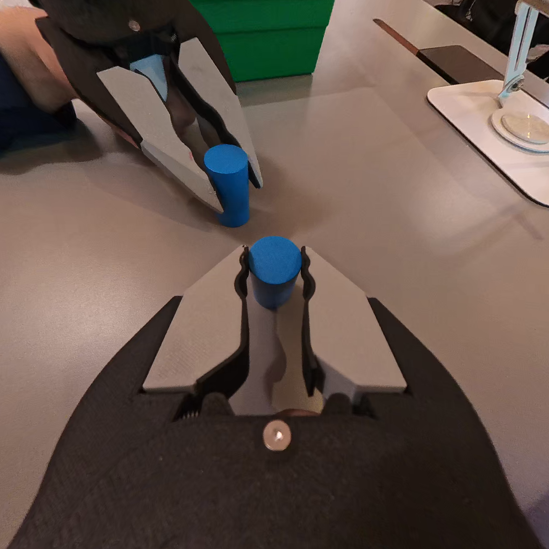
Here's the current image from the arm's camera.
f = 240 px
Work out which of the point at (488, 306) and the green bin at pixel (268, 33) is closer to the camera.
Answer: point at (488, 306)
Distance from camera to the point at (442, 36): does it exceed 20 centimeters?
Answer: yes
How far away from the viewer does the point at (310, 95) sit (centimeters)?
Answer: 30.9
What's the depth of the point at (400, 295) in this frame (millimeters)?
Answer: 194
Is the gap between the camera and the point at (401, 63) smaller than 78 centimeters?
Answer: yes
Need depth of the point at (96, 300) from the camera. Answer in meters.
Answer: 0.173
